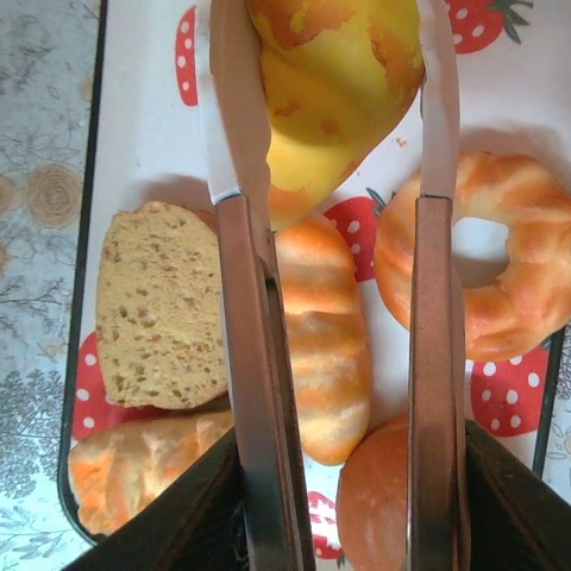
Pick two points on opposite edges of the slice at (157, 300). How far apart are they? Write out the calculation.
Actual span: about 11.0 cm
Opposite edges: (152, 201), (164, 408)
Span in the image = sqrt((164 - 152)^2 + (408 - 201)^2) = 207 px
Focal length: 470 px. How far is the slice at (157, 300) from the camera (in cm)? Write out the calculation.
Depth = focal length * actual span / span in the image = 470 * 11.0 / 207 = 25.0 cm
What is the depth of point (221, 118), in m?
0.09
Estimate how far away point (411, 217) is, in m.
0.23
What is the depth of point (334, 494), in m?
0.26
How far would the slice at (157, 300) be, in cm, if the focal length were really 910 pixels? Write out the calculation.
Depth = focal length * actual span / span in the image = 910 * 11.0 / 207 = 48.4 cm
